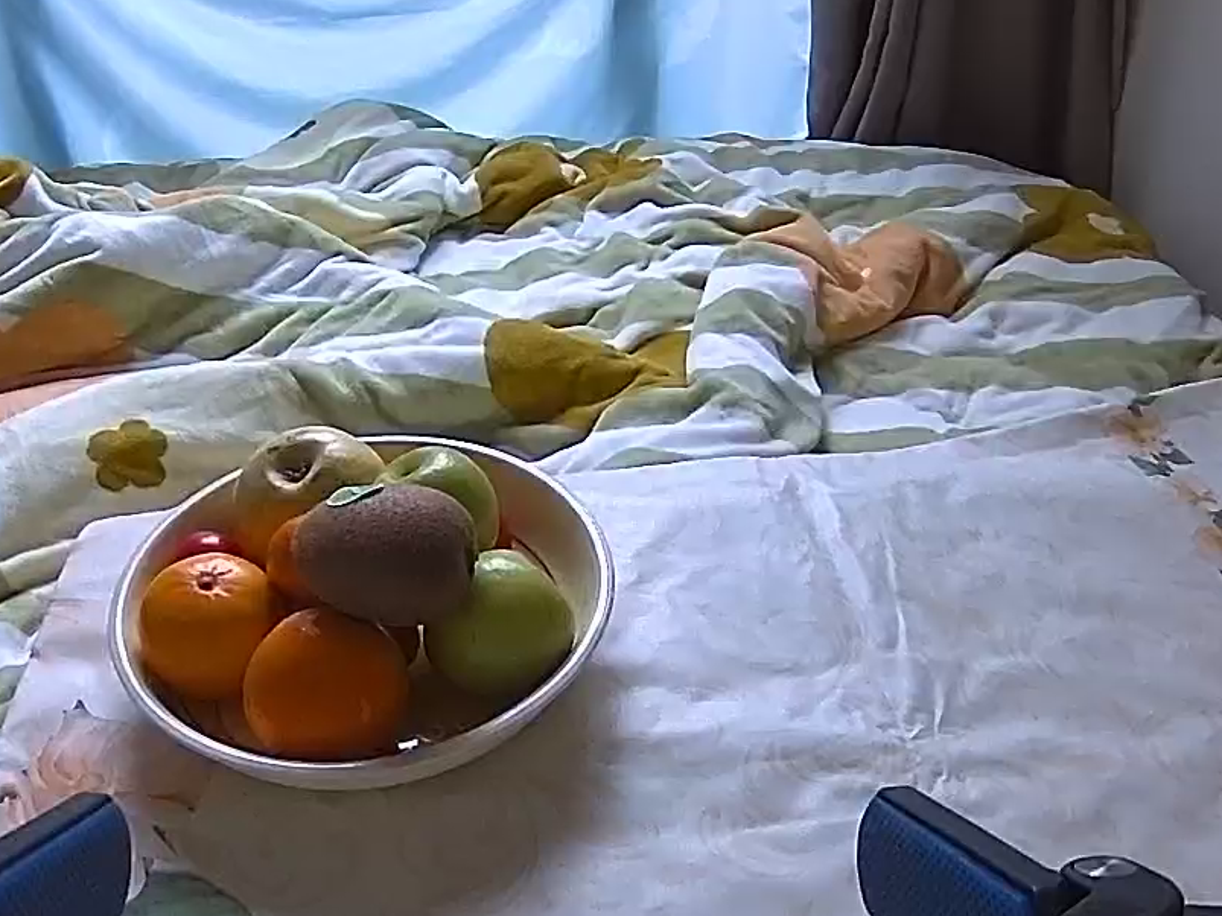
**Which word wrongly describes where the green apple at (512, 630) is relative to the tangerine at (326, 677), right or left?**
Left.

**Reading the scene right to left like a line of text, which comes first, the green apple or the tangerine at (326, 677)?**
The green apple.

